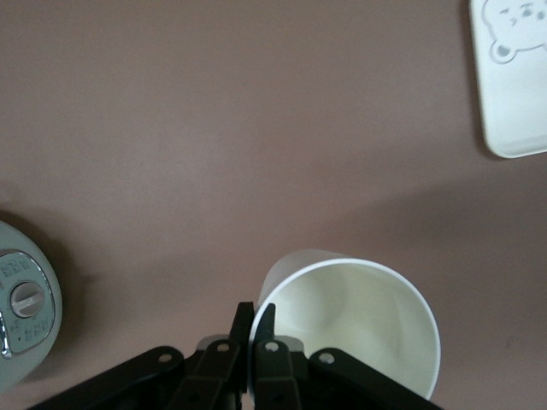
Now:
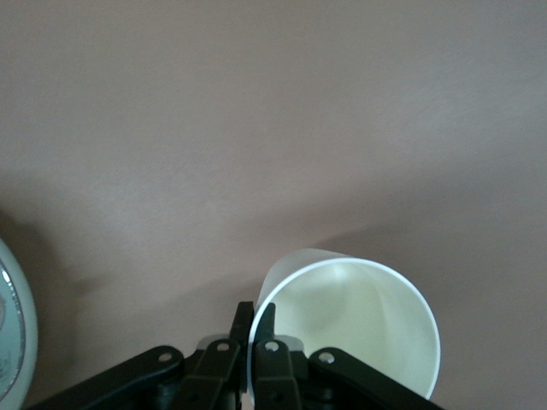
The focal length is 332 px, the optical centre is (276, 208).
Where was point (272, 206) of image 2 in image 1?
[201, 240]
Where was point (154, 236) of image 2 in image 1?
[128, 253]
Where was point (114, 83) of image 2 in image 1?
[104, 156]
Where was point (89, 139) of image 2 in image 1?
[89, 191]
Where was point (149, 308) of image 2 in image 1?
[125, 295]
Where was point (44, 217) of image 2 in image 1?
[64, 236]
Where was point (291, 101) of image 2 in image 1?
[216, 174]
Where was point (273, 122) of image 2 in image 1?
[203, 187]
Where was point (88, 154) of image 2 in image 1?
[89, 200]
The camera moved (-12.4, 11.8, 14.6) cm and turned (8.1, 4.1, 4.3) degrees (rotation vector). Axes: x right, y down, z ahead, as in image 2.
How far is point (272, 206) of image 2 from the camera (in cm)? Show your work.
Same point in image 1: (201, 240)
Lens distortion: small
Without the rotation = (201, 240) rotated by (-8.1, -4.1, -4.3) degrees = (178, 296)
Disparity in x = 178 − 272 = -94 px
Pixels from centre = 178 − 276 = -98 px
Depth = (focal length × move right − pixels from centre × move ahead) ÷ disparity = (332 × (-12.4) − (-98) × 14.6) ÷ (-94) = (-4116.8 − (-1430.8)) ÷ (-94) = -2686 ÷ (-94) = 28.6 cm
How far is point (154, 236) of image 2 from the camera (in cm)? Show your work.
Same point in image 1: (128, 253)
Lens distortion: small
Without the rotation = (128, 253) rotated by (-8.1, -4.1, -4.3) degrees = (99, 317)
Disparity in y = 317 − 236 = 81 px
Pixels from centre = 317 − 208 = 109 px
Depth = (focal length × move down − pixels from centre × move ahead) ÷ disparity = (332 × 11.8 − 109 × 14.6) ÷ 81 = (3917.6 − 1591.4) ÷ 81 = 2326.2 ÷ 81 = 28.7 cm
